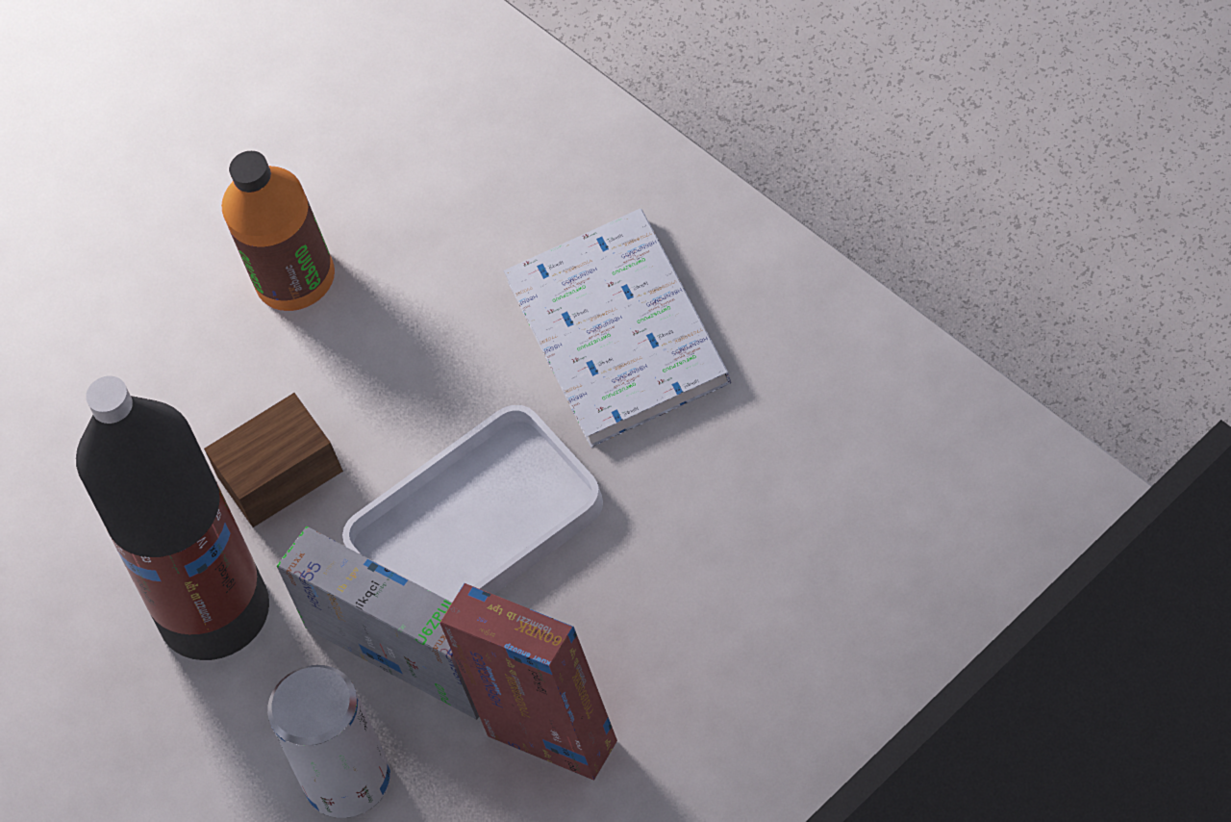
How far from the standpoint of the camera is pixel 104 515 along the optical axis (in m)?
3.848

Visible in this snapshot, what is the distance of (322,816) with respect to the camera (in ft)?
12.845

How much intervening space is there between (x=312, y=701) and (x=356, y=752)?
52 millimetres

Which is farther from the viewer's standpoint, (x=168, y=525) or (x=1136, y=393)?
(x=1136, y=393)

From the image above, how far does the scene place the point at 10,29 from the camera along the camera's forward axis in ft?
14.314

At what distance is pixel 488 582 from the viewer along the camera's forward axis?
3974 mm

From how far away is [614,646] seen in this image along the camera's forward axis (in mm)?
3947

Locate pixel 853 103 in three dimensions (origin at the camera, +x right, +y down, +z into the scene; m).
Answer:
(0.225, -0.291, 5.016)

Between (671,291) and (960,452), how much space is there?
270mm

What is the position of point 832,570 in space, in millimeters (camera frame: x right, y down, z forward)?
(161, 119, 3947)

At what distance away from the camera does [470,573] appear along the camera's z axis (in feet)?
13.122

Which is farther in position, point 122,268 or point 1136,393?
point 1136,393

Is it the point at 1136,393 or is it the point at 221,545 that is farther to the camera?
the point at 1136,393

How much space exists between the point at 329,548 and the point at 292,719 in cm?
16.0

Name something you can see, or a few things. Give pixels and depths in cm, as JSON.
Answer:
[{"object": "block", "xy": [273, 459], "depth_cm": 403.9}, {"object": "tray", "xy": [480, 507], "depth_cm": 402.9}]

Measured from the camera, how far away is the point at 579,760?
3.870 metres

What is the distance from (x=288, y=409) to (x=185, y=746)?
278 mm

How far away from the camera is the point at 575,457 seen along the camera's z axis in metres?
4.018
